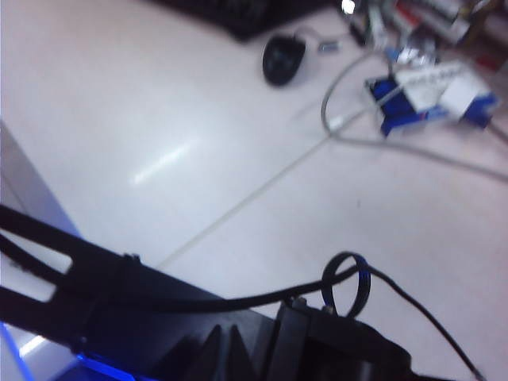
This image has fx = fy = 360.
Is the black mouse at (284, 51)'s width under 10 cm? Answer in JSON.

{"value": true}

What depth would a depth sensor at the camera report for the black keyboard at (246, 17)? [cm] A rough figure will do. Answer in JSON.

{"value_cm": 60}

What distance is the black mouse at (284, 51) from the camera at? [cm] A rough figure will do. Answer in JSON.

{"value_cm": 56}

